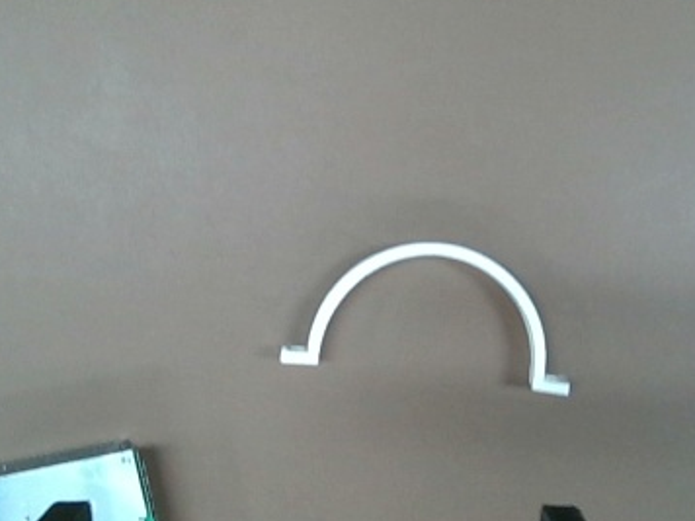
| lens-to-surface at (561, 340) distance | 535 millimeters |
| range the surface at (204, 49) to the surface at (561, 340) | 322 millimeters |
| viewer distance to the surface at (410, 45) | 521 millimeters |
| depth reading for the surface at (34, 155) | 523 millimeters |
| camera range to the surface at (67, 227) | 527 millimeters |
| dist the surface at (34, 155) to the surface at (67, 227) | 54 millimeters |
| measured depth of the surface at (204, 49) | 520 millimeters |
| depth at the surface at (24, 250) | 527 millimeters |
